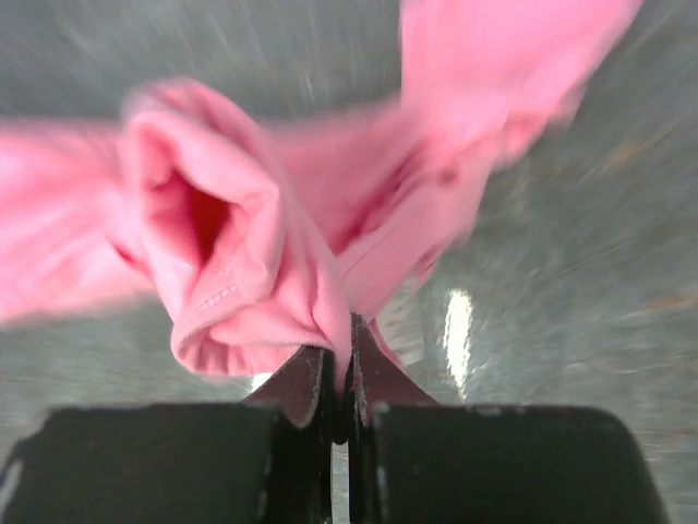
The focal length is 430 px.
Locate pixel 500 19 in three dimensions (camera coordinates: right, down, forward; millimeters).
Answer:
(94, -150, 260)

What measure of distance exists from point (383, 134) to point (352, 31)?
79 millimetres

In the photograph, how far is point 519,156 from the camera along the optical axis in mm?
280

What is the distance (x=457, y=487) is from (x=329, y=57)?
0.31 metres

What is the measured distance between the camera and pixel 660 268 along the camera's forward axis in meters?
0.27

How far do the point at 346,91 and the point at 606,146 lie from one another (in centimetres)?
17.5

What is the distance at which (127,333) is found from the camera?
0.32 meters

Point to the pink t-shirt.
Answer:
(240, 251)

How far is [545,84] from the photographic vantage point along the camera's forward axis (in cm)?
26.1

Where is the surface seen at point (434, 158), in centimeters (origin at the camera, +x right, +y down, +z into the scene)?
(5.6, -6.6, 27.0)

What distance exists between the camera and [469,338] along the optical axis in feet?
0.95

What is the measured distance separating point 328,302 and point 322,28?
9.56 inches

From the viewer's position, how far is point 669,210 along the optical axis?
26.8cm

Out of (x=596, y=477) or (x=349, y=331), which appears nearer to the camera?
(x=596, y=477)

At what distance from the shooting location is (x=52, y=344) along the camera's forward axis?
1.093ft

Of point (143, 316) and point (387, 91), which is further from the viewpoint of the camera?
point (143, 316)

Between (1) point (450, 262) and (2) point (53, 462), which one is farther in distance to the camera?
(1) point (450, 262)

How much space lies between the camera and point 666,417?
0.28 m
